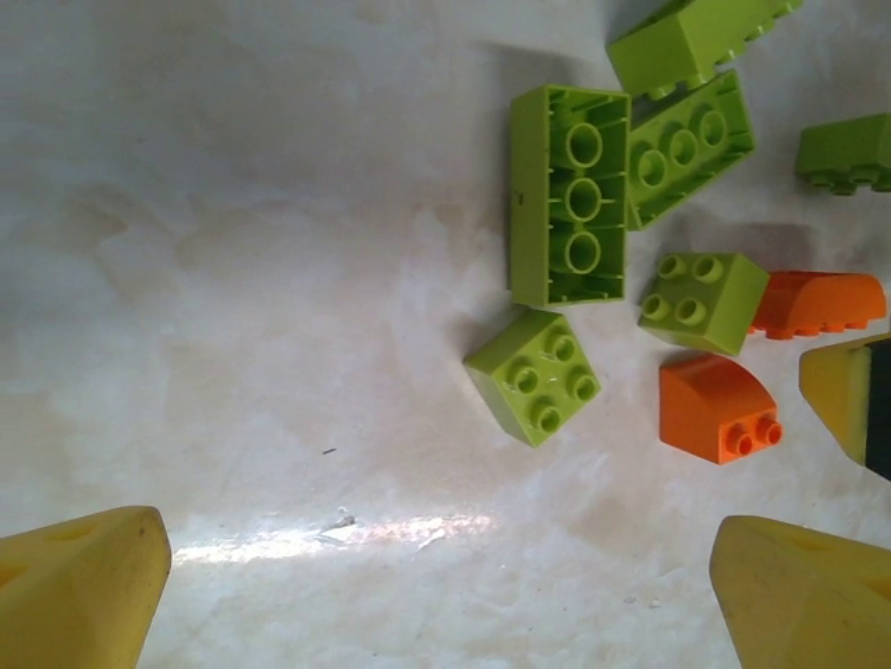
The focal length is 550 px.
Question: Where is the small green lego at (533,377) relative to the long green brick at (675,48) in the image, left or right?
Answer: left

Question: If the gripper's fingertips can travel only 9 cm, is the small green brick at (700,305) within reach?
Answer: no

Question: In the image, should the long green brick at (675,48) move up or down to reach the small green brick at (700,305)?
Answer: down

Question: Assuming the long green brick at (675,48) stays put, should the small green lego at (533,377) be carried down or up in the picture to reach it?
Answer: up

